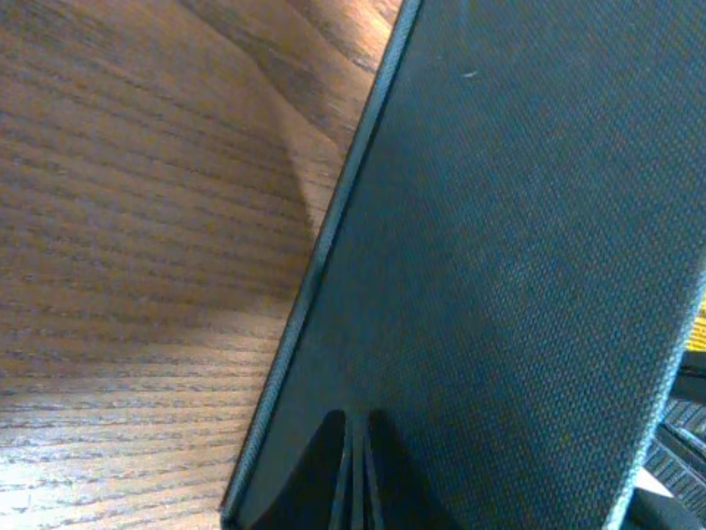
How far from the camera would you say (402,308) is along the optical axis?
0.100 metres

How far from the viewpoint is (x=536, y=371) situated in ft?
0.258

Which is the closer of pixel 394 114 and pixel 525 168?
pixel 525 168

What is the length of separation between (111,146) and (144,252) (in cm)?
2.1

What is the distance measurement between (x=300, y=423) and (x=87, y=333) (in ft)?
0.167

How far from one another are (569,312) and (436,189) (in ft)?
0.124

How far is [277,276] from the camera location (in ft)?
0.387

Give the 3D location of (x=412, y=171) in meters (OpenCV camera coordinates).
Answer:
(0.013, -0.021, 0.107)

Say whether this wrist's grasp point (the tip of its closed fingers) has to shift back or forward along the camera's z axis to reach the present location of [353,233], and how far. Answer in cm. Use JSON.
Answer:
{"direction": "forward", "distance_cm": 2.1}

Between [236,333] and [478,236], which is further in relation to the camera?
[236,333]

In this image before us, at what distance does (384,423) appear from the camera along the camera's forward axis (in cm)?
9.0

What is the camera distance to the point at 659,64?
0.253 ft

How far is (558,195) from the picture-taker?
0.273ft

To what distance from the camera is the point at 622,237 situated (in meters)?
0.075

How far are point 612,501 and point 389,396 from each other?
42 millimetres

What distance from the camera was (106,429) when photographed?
0.098m

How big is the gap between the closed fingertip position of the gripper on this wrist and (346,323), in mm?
26

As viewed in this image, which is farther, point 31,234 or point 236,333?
point 236,333

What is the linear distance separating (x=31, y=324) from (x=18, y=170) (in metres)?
0.027

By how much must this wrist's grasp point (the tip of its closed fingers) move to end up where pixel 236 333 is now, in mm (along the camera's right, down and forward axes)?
(-27, -18, 19)

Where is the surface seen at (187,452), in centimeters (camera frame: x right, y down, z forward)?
(-3.9, 4.4, 11.3)

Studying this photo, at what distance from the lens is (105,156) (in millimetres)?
85

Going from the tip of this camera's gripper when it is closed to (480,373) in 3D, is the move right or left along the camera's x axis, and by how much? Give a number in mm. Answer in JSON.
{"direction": "right", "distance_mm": 23}

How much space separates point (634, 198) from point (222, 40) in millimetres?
81

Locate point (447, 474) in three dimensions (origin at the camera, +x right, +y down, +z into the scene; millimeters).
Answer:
(17, 37, 84)
